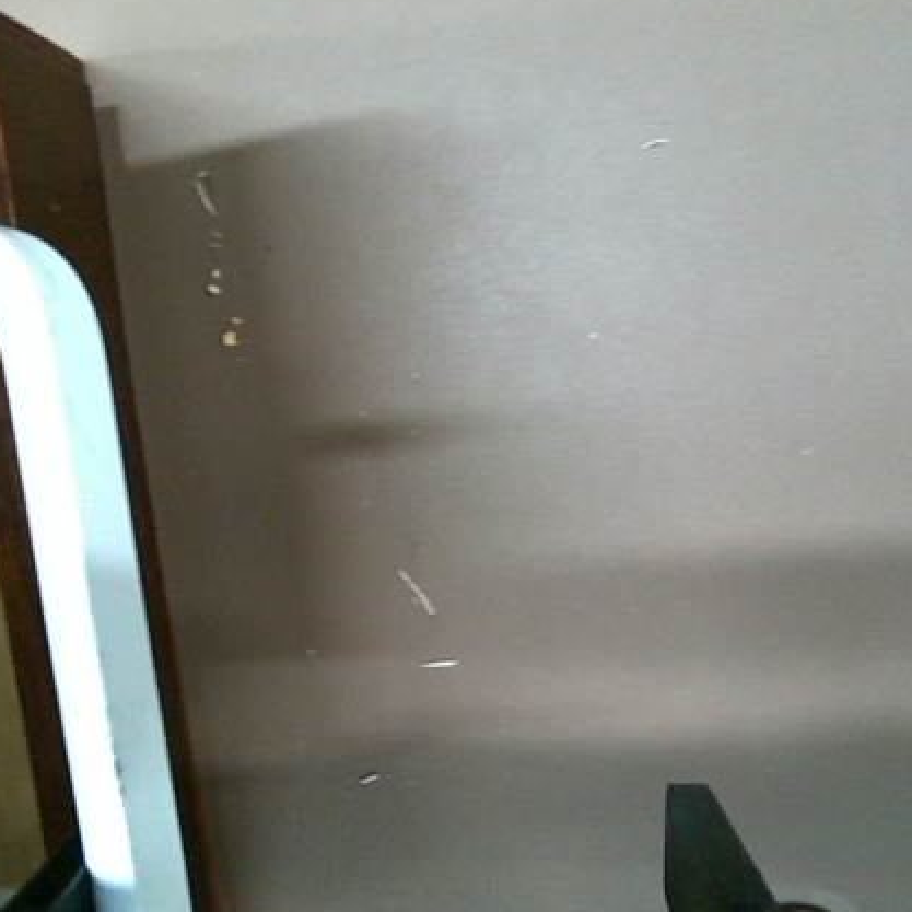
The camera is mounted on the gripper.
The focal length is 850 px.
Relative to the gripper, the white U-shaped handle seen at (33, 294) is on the left.
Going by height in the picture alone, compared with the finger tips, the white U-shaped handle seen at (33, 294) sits higher.
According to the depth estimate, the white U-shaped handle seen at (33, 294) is 11 cm from the camera.
